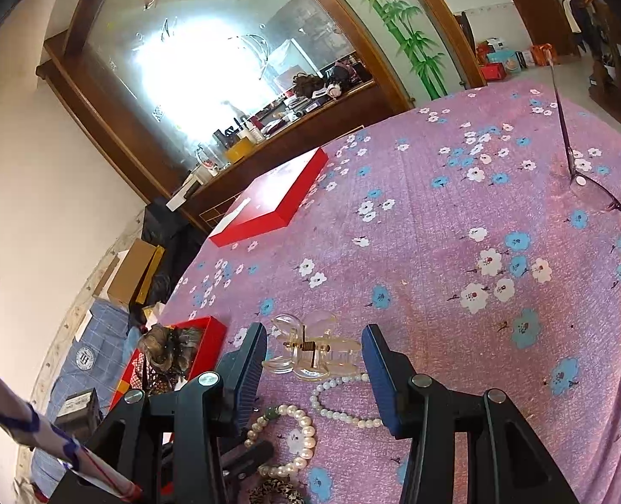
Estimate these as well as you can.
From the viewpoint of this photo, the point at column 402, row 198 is 31 centimetres away.
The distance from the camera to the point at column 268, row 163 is 88 centimetres.
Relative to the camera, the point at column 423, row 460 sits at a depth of 4 centimetres.
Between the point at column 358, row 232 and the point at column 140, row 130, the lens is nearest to the point at column 358, row 232.
